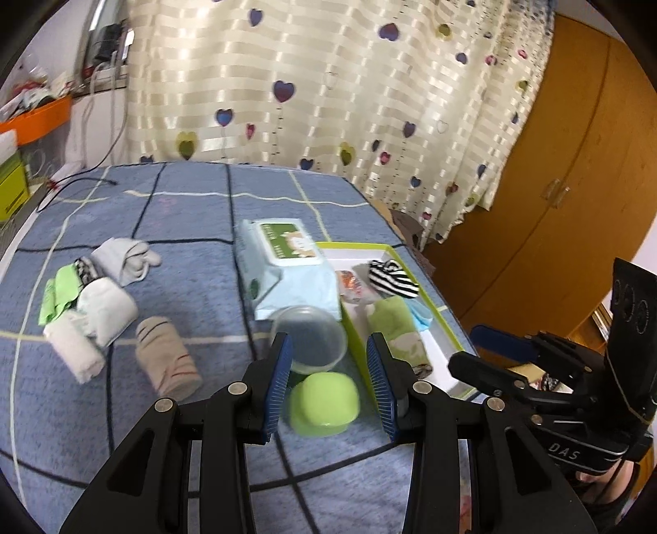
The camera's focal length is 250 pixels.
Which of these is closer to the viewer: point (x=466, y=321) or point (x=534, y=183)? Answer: Looks like point (x=534, y=183).
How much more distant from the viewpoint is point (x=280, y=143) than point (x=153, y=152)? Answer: Close to 19cm.
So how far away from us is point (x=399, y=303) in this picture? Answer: Roughly 32cm.
